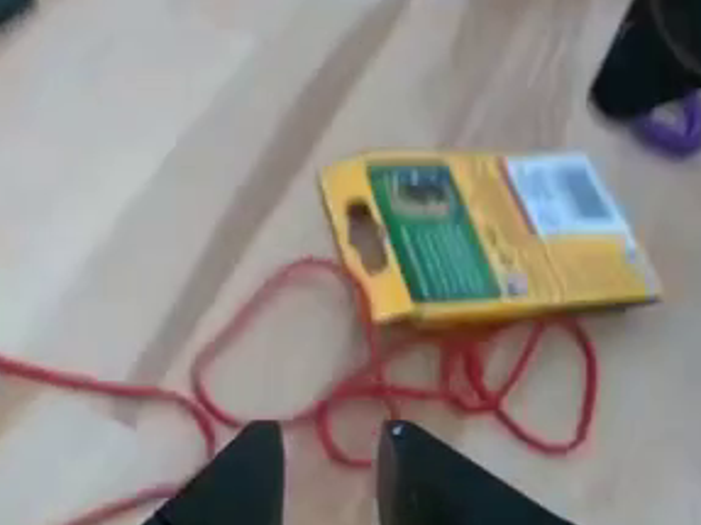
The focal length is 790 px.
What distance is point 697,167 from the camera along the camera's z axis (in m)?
0.372

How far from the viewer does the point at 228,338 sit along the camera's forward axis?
9.83 inches

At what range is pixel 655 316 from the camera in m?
0.313

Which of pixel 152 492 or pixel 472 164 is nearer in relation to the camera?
pixel 152 492

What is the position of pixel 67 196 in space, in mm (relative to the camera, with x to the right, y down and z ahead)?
(-96, -22, 260)

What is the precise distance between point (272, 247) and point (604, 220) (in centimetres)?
12.8

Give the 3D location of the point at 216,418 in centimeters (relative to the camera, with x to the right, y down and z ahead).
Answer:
(-4.1, 4.7, 23.3)

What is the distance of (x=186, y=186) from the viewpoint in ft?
0.913

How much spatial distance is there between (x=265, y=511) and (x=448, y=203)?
0.230 m

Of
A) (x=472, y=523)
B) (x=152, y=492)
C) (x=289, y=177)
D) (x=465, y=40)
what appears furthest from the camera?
(x=465, y=40)

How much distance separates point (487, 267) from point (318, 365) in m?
0.071

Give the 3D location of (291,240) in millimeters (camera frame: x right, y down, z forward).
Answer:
(-21, -7, 279)

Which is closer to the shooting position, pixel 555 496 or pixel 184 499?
pixel 184 499

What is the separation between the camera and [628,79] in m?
0.231

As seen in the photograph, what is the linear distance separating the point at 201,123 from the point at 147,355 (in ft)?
0.329

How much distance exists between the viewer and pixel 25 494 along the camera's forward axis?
7.97 inches

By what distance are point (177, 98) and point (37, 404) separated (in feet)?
0.440

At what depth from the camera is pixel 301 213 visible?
28.7cm

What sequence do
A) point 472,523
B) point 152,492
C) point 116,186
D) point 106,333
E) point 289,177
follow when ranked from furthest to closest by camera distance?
point 289,177 > point 116,186 > point 106,333 > point 152,492 > point 472,523

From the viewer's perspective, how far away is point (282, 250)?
10.85 inches

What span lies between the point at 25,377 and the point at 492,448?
0.483 ft

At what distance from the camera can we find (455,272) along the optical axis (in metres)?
0.277

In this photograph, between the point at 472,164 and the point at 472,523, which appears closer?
the point at 472,523
